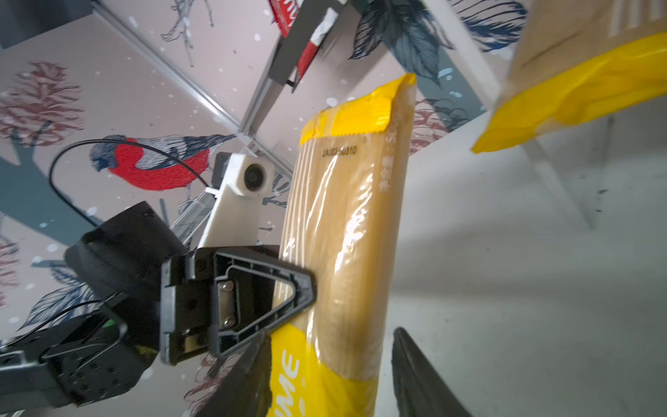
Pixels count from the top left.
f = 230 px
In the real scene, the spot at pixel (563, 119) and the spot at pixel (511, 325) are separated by 20 centimeters, point to point.
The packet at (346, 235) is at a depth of 11 centimeters.
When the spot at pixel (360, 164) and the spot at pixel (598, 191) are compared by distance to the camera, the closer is the spot at pixel (360, 164).
